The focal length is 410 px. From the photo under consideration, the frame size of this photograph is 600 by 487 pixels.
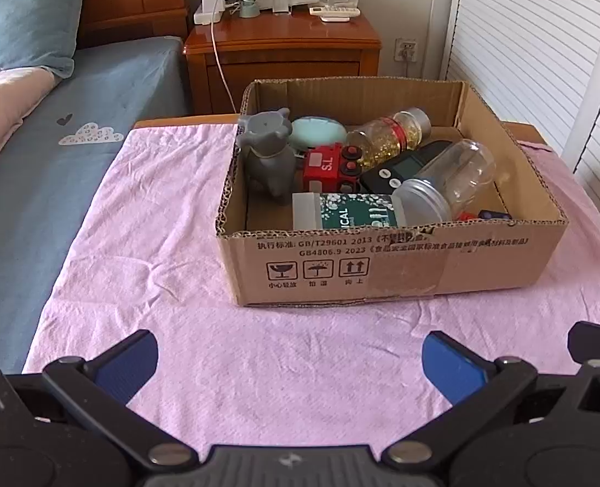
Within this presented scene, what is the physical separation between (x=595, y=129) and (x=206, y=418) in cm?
72.7

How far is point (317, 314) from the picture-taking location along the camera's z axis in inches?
11.73

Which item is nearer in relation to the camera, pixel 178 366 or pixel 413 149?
pixel 178 366

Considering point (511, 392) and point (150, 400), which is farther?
point (150, 400)

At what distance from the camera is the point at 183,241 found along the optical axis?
351 millimetres

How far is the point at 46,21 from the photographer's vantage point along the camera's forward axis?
0.737 meters

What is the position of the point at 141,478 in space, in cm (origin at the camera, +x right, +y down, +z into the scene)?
(-2.6, 3.8, 5.5)

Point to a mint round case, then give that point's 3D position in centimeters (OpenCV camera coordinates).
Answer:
[319, 129], at (1.9, -10.9, 38.3)

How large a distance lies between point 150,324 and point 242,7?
99.5 centimetres

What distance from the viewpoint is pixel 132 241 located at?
1.154 ft

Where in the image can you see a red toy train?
[329, 168]

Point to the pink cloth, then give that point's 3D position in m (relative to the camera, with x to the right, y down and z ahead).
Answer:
[163,264], at (-0.115, 0.018, 0.331)

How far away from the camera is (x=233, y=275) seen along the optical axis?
0.272m

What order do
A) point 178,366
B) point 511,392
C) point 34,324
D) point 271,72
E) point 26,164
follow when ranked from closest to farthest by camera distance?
point 511,392, point 178,366, point 34,324, point 26,164, point 271,72

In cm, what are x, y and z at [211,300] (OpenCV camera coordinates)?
(-6.9, 4.4, 30.8)

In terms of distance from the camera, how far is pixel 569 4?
0.573 m

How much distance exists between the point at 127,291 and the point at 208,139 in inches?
8.71

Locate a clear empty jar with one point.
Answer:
(448, 184)

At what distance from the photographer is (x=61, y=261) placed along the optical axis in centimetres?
44.2

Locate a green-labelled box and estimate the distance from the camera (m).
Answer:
(349, 211), 0.292 m

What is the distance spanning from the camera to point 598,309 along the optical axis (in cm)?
29.0

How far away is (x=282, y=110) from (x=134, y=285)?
18.8cm

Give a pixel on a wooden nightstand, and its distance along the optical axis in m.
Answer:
(284, 45), 0.870 m
